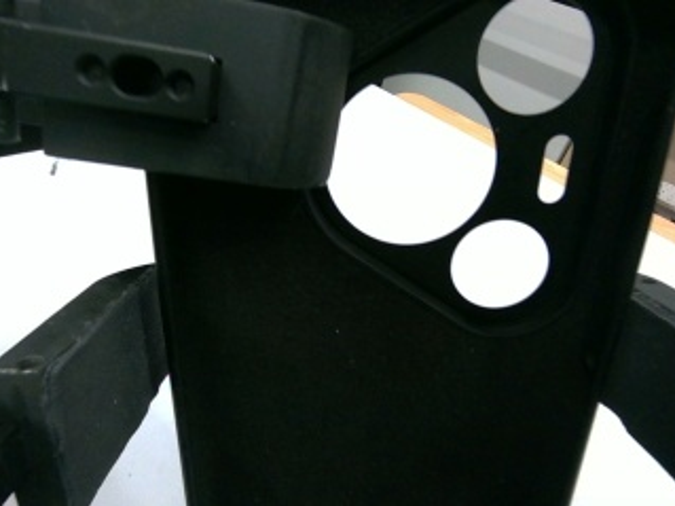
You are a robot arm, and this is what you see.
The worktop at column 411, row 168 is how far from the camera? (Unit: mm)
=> I'd say 412 millimetres.
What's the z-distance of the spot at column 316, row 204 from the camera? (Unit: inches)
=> Depth: 3.3 inches.
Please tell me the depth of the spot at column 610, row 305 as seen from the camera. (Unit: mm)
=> Its depth is about 77 millimetres.
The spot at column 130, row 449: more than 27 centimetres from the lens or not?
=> nope
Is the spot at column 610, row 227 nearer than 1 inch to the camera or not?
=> nope
